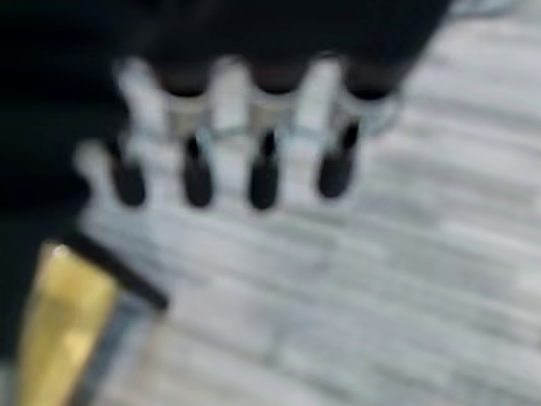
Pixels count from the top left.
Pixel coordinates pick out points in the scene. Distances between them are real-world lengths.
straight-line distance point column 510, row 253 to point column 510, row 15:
456 mm.
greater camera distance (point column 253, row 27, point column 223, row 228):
Point column 223, row 228.
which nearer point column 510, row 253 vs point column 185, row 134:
Point column 185, row 134.
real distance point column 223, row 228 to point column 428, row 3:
652 mm.
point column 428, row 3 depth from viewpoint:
95 mm.
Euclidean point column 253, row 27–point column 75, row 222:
47 mm.
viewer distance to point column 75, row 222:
76 mm.
